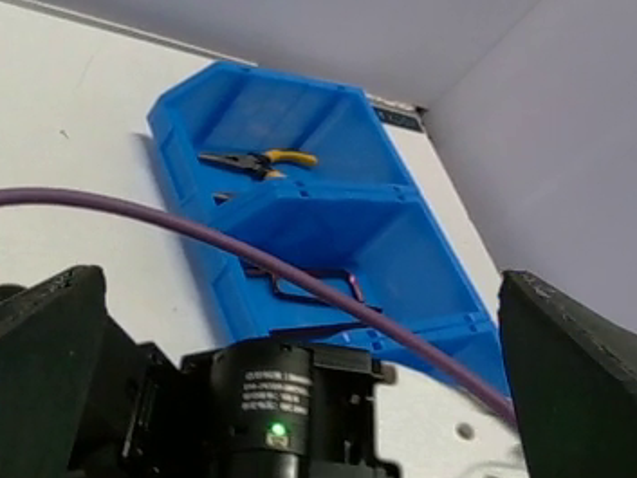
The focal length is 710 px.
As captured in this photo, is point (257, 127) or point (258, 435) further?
point (257, 127)

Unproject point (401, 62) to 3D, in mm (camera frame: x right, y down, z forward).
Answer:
(124, -264, 1045)

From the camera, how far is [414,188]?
750 millimetres

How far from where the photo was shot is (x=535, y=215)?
1.018m

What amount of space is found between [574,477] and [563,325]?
0.022 m

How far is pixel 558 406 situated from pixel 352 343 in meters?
0.451

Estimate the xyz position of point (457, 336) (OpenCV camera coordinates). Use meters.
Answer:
(0.127, 0.088, 0.649)

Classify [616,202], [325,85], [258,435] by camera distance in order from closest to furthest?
1. [258,435]
2. [325,85]
3. [616,202]

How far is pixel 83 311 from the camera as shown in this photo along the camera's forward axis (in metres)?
0.140

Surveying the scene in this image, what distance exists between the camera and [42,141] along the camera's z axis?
63.4cm

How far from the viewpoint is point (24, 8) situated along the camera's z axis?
0.721m

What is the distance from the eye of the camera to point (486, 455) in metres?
0.273

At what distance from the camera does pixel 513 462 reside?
0.897 ft

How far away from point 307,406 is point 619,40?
85.3cm

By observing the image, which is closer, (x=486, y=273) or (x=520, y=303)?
(x=520, y=303)

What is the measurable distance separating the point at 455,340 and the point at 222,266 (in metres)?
0.222

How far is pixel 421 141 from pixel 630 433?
40.23 inches

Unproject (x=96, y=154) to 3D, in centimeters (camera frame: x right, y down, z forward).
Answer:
(-20.9, -8.0, 66.4)

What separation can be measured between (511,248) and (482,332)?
0.398 metres

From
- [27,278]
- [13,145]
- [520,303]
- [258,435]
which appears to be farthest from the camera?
[13,145]

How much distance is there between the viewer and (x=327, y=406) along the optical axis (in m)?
0.273

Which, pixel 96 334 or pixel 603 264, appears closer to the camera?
pixel 96 334

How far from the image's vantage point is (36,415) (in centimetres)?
11.8
